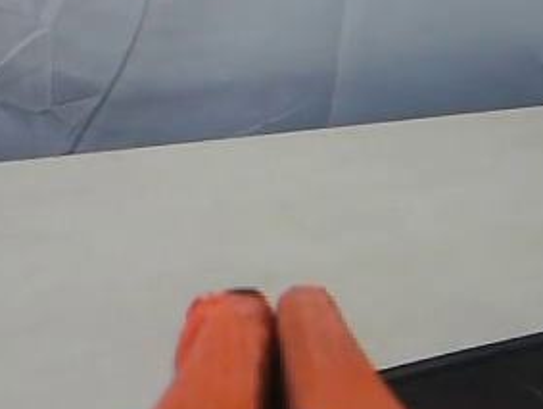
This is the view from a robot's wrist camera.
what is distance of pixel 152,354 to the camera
53.0 cm or so.
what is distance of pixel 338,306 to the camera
58.3 cm or so.
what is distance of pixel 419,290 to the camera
60.6 cm or so.
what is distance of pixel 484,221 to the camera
67.9 cm or so.
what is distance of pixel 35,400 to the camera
49.3 cm or so.
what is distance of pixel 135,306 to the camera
56.0 cm or so.
